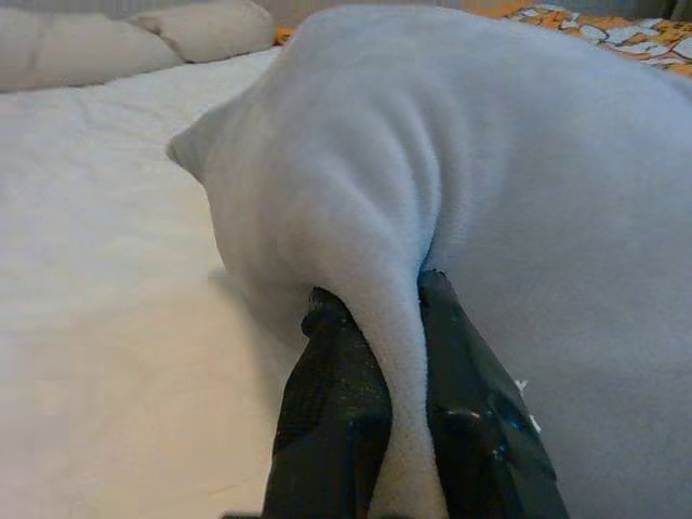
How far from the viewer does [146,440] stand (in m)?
0.275

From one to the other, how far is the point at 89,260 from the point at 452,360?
1.483 ft

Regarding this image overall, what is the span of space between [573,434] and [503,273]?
36 mm

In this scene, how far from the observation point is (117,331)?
35.0cm

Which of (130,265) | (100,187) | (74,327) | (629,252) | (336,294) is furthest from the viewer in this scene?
(100,187)

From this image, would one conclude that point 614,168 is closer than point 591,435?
No

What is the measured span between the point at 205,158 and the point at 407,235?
0.666ft

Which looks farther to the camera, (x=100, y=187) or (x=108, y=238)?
(x=100, y=187)

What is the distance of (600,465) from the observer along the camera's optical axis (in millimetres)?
80

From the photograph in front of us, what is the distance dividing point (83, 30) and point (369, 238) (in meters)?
1.076

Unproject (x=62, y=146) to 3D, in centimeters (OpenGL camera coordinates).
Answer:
(-42.2, 17.2, -64.6)

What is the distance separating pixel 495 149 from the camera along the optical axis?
108 mm

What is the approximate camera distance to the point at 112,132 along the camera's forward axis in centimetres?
68.7

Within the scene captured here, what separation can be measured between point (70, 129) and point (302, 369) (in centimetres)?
80.4

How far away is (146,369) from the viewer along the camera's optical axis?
12.58 inches

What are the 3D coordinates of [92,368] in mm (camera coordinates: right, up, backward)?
(-186, -77, -320)

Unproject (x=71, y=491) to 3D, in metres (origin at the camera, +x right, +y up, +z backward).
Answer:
(-0.157, -0.130, -0.251)

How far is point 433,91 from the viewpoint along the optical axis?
11.2 cm

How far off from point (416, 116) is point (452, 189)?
20 mm

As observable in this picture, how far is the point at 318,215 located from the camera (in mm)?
88

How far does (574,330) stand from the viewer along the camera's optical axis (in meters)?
0.094

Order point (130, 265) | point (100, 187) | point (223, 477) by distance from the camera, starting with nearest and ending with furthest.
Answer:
1. point (223, 477)
2. point (130, 265)
3. point (100, 187)

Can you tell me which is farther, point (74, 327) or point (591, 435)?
point (74, 327)
